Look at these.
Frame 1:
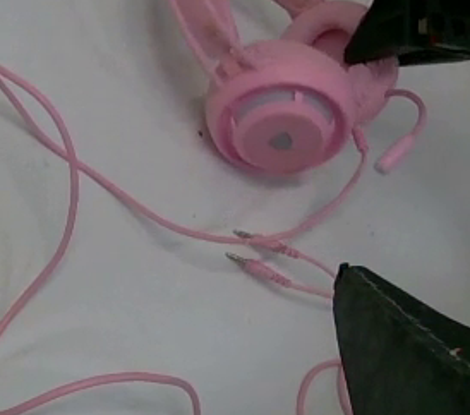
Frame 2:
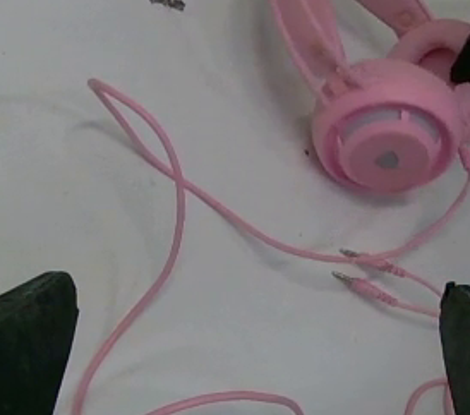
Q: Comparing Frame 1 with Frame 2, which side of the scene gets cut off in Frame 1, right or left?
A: left
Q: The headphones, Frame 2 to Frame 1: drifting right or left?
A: left
